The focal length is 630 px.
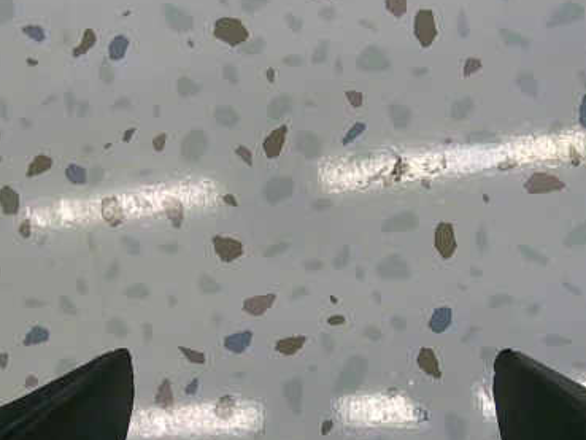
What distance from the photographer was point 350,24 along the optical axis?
36.9cm

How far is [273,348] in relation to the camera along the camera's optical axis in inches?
14.60

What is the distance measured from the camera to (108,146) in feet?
1.299

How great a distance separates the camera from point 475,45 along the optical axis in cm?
35.4

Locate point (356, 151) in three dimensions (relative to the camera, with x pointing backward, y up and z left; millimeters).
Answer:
(-365, 39, -37)

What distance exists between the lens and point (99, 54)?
39.9 cm

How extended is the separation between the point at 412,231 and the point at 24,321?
253 mm

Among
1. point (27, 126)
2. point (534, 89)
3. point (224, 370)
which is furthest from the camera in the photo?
point (27, 126)

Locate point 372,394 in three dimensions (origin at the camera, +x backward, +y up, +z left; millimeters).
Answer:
(-358, -103, -47)

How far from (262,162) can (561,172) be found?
0.169 metres

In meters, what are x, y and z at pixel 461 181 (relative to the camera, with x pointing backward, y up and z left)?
(-0.353, 0.021, -0.095)

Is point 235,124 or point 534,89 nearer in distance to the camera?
point 534,89

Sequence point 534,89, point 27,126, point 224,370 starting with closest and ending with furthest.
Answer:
point 534,89 → point 224,370 → point 27,126

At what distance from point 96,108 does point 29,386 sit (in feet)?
0.601

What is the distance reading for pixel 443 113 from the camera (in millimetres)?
356

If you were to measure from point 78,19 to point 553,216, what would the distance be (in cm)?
30.6

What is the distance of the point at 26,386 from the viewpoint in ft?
1.321

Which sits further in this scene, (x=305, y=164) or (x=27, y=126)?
(x=27, y=126)

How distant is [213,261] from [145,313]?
55 millimetres

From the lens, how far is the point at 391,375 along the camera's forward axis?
1.169 ft

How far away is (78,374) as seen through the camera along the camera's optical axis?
0.125 metres

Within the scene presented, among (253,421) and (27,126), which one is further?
(27,126)

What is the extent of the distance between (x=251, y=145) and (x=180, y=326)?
11.8 cm
